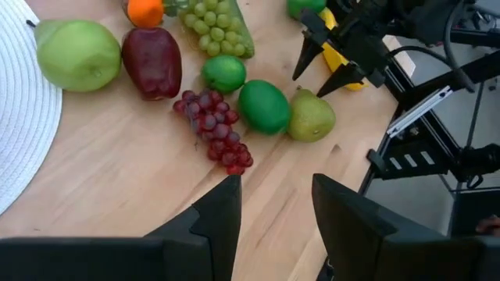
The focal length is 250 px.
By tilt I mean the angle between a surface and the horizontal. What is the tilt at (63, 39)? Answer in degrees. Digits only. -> 16
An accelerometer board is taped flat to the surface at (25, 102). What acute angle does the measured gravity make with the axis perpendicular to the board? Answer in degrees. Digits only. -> 2
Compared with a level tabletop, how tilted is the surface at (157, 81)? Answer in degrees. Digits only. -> 35
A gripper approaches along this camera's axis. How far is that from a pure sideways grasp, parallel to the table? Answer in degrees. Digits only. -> 57
